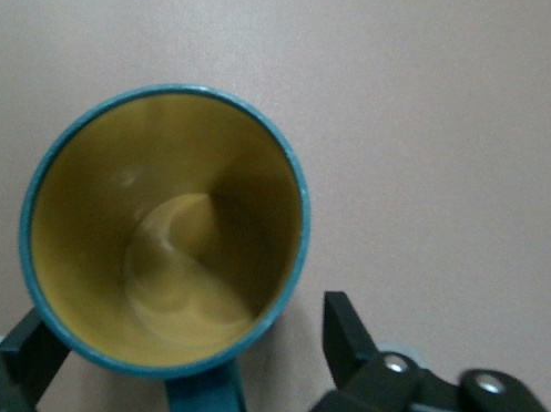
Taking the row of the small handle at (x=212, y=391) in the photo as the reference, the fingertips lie above it.
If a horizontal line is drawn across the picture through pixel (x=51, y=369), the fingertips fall above it.
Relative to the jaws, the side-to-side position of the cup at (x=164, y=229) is 0.8 inches to the left.
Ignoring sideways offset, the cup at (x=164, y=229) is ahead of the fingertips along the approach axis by 1.8 inches.
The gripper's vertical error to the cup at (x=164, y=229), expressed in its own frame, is 0.8 inches up.
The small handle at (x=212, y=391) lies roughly 2.1 inches from the fingertips.
